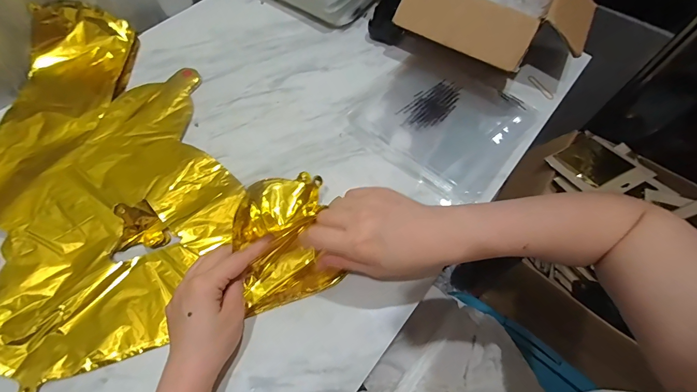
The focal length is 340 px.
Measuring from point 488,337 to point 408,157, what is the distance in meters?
0.329

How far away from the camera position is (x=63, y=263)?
1.215 ft

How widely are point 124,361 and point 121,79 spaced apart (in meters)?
0.395

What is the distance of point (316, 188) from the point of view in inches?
15.71

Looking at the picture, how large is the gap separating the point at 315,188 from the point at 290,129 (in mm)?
126

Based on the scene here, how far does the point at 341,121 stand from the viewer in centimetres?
49.1

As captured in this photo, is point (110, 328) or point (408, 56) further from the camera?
point (408, 56)

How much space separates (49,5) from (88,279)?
1.336 feet

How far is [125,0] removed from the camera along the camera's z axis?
54.6cm

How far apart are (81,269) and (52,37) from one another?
0.371 metres

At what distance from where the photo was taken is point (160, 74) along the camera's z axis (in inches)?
20.13

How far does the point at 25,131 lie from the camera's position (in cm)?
44.6

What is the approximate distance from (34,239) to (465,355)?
0.580 m

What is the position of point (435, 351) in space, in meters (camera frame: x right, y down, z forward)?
(0.135, 0.241, 0.523)

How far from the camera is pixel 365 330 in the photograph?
1.174 feet

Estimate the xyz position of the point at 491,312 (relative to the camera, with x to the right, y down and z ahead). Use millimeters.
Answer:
(278, 227, 658)

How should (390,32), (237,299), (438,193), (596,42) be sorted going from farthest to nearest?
(596,42)
(390,32)
(438,193)
(237,299)

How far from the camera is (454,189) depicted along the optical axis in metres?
0.451

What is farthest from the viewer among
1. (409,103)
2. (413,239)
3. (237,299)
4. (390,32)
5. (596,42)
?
(596,42)

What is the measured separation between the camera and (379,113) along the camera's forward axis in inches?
19.75

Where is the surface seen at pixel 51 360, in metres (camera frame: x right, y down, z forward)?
(-0.287, 0.159, 0.328)

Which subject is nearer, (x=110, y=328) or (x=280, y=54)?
(x=110, y=328)

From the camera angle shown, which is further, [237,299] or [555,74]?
[555,74]
